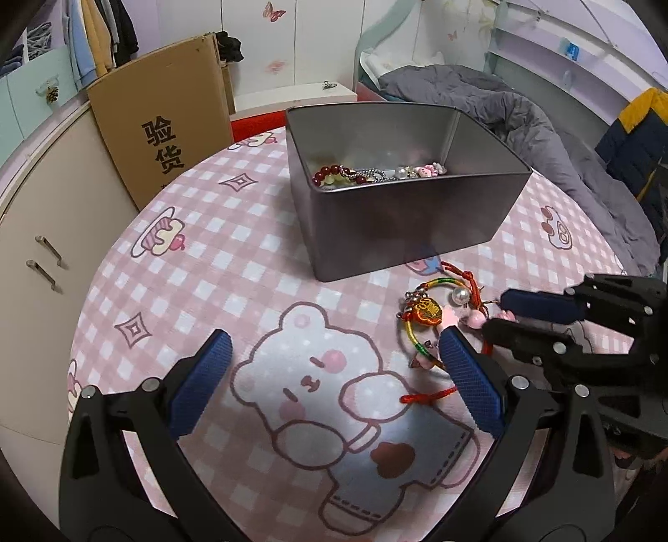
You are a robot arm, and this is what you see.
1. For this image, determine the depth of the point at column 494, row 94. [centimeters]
78.6 cm
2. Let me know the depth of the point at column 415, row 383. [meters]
0.116 m
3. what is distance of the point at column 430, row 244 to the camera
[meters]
0.149 m
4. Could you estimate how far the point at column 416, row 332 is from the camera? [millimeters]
132 mm
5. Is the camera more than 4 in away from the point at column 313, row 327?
yes
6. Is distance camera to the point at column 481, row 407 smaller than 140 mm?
yes
